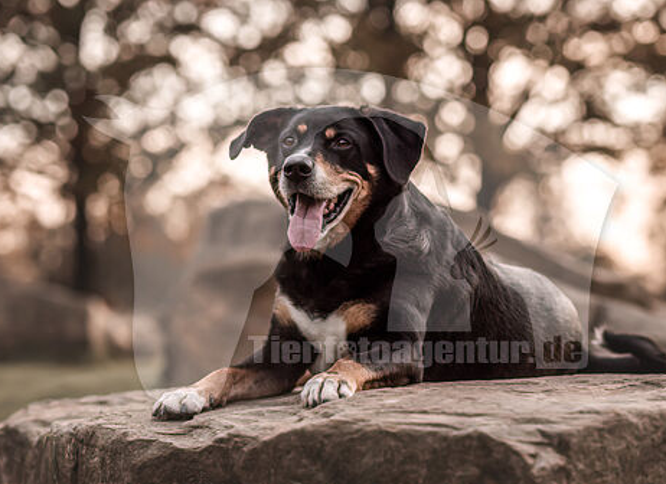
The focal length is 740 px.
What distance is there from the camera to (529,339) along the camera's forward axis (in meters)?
3.97

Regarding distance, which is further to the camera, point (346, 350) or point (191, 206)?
point (191, 206)

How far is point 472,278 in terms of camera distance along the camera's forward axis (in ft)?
12.2

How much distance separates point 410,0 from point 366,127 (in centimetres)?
866

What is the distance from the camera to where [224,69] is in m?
8.96

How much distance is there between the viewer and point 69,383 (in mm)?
11292

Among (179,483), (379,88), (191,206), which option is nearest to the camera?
(179,483)

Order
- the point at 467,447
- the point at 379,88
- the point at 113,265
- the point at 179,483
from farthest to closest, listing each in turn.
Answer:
1. the point at 113,265
2. the point at 379,88
3. the point at 179,483
4. the point at 467,447

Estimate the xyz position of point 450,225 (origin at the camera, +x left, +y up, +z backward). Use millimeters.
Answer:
(-609, 86, -3801)

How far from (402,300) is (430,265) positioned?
0.25m

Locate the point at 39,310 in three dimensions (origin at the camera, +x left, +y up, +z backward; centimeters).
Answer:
(559, -131, -1417)

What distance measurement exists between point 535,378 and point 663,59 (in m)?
9.31

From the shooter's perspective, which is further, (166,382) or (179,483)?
(166,382)

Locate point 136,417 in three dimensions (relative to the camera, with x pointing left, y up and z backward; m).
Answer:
(0.98, -0.88, -3.68)

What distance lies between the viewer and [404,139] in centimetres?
353

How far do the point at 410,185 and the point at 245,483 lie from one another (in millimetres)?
1669

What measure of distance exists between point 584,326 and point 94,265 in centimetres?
1373

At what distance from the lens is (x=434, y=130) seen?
4763mm

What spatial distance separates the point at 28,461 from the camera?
14.3ft

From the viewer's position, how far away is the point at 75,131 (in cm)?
1474

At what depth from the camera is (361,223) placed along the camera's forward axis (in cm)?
356

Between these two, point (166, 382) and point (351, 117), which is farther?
point (166, 382)

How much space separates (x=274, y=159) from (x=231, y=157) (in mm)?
281
